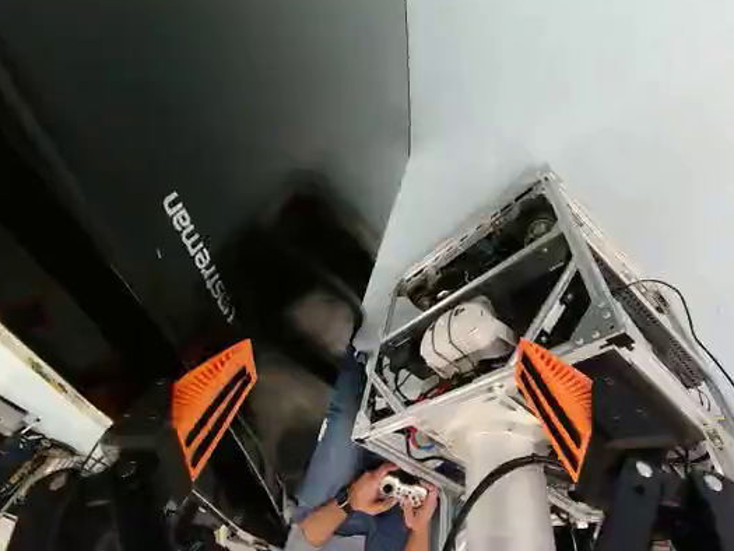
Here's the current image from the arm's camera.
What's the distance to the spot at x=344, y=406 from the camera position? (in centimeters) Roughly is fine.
Somewhere near 93 centimeters.

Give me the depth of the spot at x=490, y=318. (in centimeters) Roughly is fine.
60 centimeters or so.

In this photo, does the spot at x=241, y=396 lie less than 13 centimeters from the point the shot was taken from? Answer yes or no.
no

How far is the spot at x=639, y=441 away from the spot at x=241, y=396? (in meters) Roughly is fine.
Straight line: 0.17 meters.

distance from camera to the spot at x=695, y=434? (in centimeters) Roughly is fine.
The camera is 43 centimeters from the spot at x=695, y=434.

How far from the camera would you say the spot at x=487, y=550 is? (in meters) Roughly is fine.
Somewhere near 0.42 meters.

